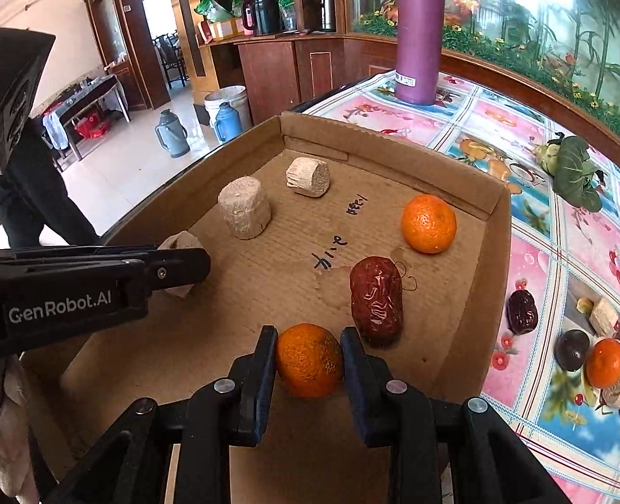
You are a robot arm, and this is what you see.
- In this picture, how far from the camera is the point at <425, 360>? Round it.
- Approximately 12cm.
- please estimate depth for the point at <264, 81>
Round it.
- I'd estimate 133cm.
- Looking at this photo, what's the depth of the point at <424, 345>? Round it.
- The point at <424, 345> sits about 13cm away.
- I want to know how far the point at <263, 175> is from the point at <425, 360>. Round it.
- Estimated: 19cm.
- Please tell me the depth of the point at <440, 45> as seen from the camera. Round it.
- Its depth is about 26cm.
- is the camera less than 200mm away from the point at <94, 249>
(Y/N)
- Y
